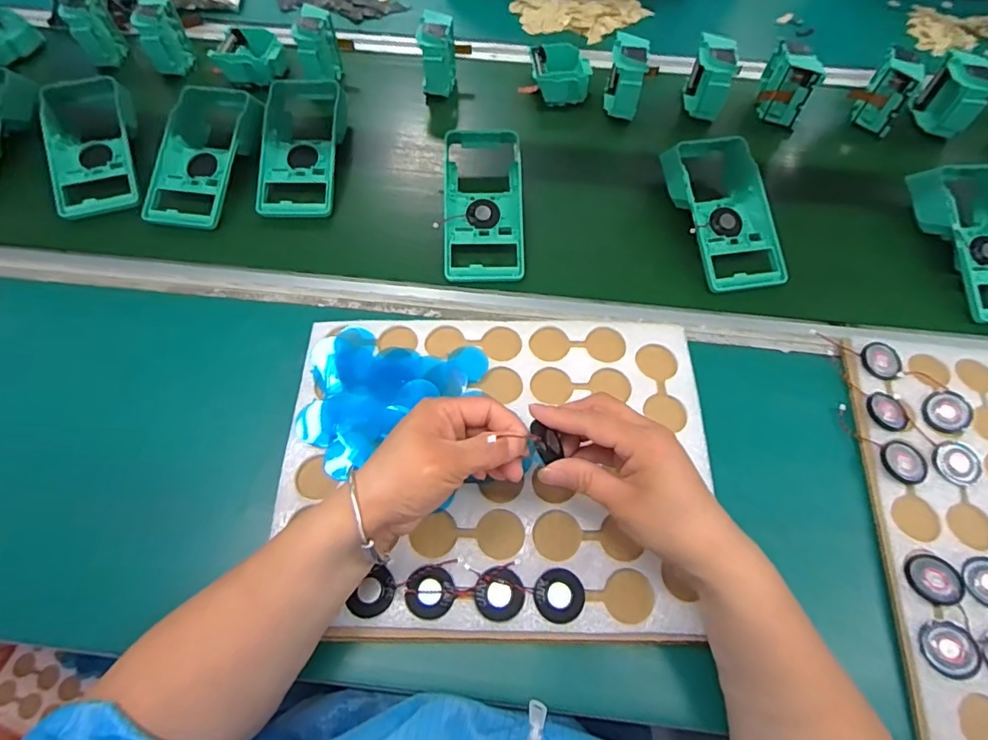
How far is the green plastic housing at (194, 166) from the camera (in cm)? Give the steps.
Endpoints: (225, 88), (180, 227)
True size ≈ 16.2 cm
Size in the image = √((225 − 180)² + (227 − 88)²) = 146 px
Focal length ≈ 520 px
Depth = focal length × true size / size in the image = 520 × 16.2 / 146 = 57.7 cm
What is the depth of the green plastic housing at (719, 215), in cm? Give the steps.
Endpoints: (701, 139), (751, 289)
True size ≈ 16.7 cm
Size in the image = √((751 − 701)² + (289 − 139)²) = 158 px
Depth = focal length × true size / size in the image = 520 × 16.7 / 158 = 55.0 cm
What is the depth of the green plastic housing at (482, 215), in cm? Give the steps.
Endpoints: (478, 130), (483, 283)
True size ≈ 16.0 cm
Size in the image = √((483 − 478)² + (283 − 130)²) = 153 px
Depth = focal length × true size / size in the image = 520 × 16.0 / 153 = 54.4 cm
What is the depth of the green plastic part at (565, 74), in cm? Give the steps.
Endpoints: (561, 42), (561, 106)
True size ≈ 8.4 cm
Size in the image = 106 − 42 = 64 px
Depth = focal length × true size / size in the image = 520 × 8.4 / 64 = 68.2 cm
